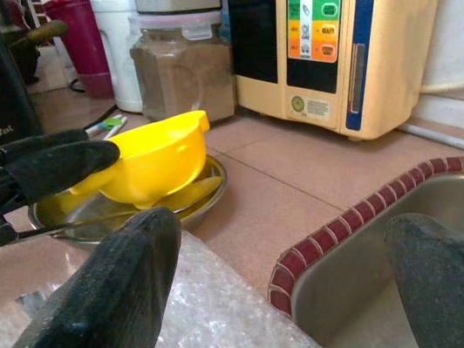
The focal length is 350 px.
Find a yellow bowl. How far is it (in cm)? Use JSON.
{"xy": [162, 159], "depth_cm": 27.6}
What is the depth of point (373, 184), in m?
0.352
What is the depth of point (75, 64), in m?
0.626
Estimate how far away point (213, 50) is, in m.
0.445
